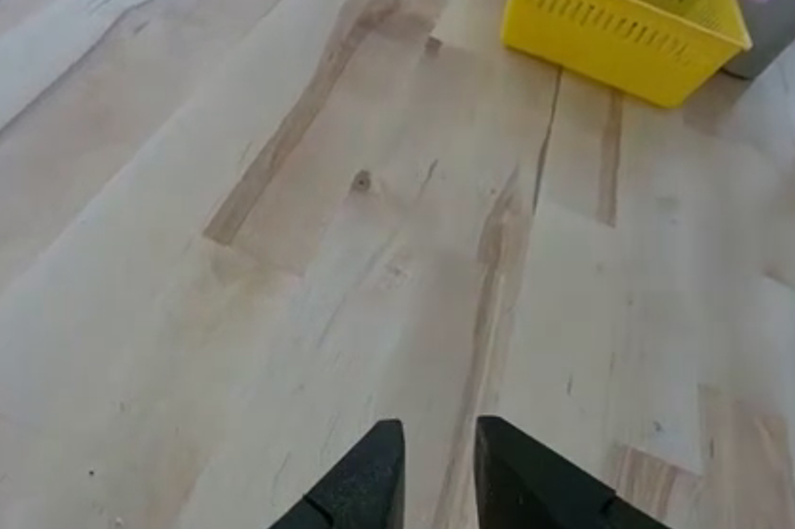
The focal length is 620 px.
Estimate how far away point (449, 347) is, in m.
0.244
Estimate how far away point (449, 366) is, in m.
0.239
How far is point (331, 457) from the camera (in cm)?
20.4
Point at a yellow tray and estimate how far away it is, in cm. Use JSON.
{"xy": [647, 37], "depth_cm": 37.1}
